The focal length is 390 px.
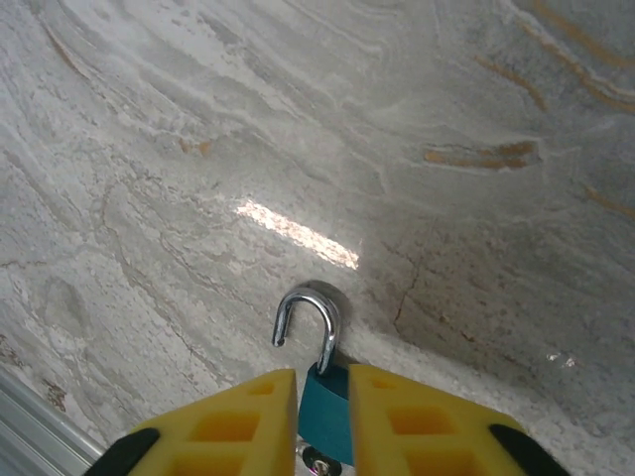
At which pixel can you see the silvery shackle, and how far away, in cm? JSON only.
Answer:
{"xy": [332, 322], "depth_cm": 11.1}

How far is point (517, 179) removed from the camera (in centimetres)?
8.4

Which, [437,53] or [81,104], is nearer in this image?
[437,53]

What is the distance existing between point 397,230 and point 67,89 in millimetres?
123

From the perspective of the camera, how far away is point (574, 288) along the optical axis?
8.5cm

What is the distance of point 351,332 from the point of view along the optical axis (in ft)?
0.370

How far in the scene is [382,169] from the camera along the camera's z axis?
0.095m

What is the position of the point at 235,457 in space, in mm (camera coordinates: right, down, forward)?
(-13, 34, 59)

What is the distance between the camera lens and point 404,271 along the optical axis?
10.1 centimetres

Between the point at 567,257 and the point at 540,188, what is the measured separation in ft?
0.054

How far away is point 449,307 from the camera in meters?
0.098

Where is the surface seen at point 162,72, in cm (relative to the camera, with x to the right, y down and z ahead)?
(-4.7, -4.9, 11.4)

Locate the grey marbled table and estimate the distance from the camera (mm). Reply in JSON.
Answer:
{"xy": [198, 119], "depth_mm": 114}

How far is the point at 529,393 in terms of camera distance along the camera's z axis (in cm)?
9.6

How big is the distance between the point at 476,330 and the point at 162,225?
0.103 meters

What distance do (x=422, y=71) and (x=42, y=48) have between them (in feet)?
0.427

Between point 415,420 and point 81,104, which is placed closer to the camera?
point 415,420

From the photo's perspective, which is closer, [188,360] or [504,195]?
[504,195]

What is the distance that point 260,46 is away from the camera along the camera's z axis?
0.326ft
